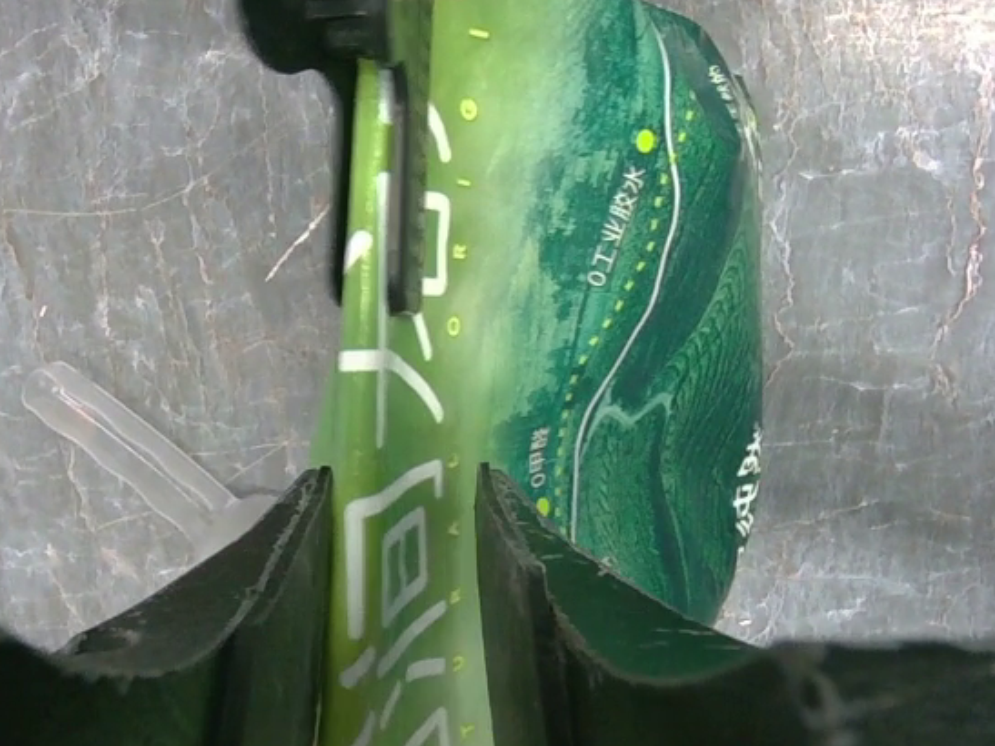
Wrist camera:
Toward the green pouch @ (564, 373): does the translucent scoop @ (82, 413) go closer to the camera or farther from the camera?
closer
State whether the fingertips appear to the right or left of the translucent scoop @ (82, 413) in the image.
right
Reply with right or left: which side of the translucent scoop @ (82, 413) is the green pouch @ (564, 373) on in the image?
right
